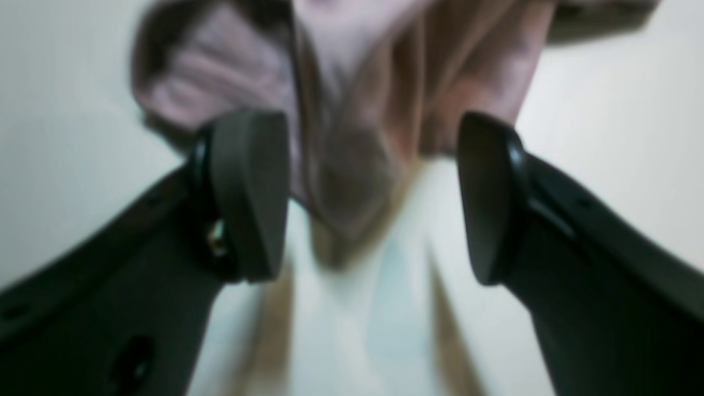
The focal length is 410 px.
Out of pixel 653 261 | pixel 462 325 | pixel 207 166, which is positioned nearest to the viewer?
pixel 653 261

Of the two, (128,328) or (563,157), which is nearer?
(128,328)

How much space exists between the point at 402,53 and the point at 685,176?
0.401ft

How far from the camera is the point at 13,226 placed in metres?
0.177

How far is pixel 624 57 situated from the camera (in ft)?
0.542

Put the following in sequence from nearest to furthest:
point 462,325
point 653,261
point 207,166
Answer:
point 653,261 → point 207,166 → point 462,325

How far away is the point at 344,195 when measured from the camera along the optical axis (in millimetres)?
127

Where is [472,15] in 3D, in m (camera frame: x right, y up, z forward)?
(0.042, 0.063, 0.135)

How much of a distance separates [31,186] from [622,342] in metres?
0.216

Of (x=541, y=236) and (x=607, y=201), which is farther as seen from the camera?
(x=607, y=201)

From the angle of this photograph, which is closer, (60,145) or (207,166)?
(207,166)

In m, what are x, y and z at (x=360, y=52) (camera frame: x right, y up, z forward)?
(0.002, 0.036, 0.099)

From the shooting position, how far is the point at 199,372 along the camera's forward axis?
5.97 inches

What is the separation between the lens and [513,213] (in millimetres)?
80

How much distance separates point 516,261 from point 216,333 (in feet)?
0.374

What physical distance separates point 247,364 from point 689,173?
0.181m

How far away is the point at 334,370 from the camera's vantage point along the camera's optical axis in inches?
5.78

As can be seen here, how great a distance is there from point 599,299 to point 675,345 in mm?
13

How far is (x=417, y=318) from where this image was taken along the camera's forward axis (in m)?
0.148

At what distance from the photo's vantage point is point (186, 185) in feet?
0.281

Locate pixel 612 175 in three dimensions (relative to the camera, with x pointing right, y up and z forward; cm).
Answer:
(10.2, 0.9, 15.3)

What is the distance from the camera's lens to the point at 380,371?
145 millimetres

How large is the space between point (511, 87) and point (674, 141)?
0.225ft
